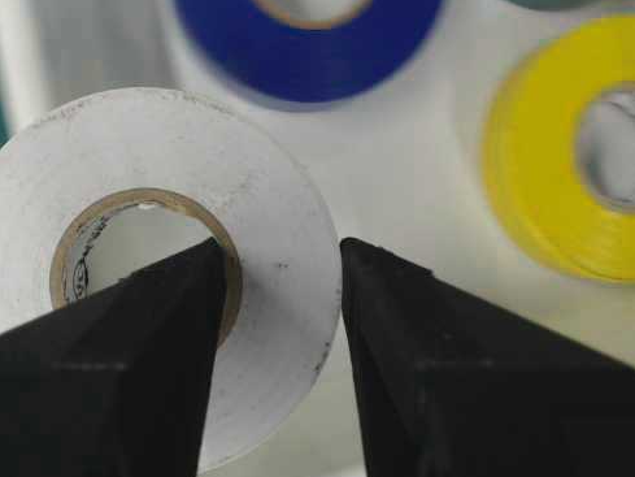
Question: Find the depth of the white roll at (264, 226).
Answer: 0.158 m

Question: The point at (188, 143) and the point at (610, 276): which one is nearer to the camera?
Answer: the point at (188, 143)

Question: Which one is closer up, the point at (308, 53) or the point at (485, 384)?
Answer: the point at (485, 384)

Question: which one is more distant the point at (472, 339) or the point at (518, 237)
Answer: the point at (518, 237)

Question: depth from camera for the point at (287, 25)
Answer: 0.219 m

